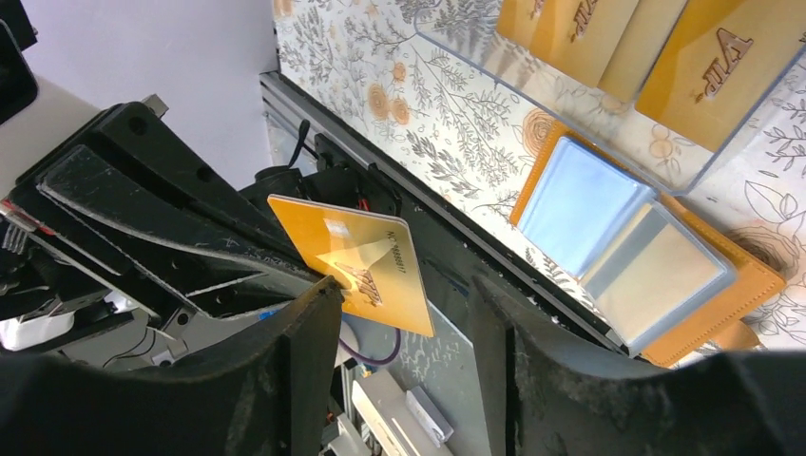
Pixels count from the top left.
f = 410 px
A point further along the ray from the pale gold credit card at x=734, y=43 past the gold plastic credit card at x=354, y=244 lies on which side of the gold plastic credit card at x=354, y=244, right or left? left
If every pixel's x is replaced by image width minus x, does the gold plastic credit card at x=354, y=244 then sit to the left or right of the pale gold credit card at x=734, y=43? right
Scanning this photo from top to bottom, which of the gold plastic credit card at x=354, y=244 or the pale gold credit card at x=734, y=43 do you reach last? the gold plastic credit card
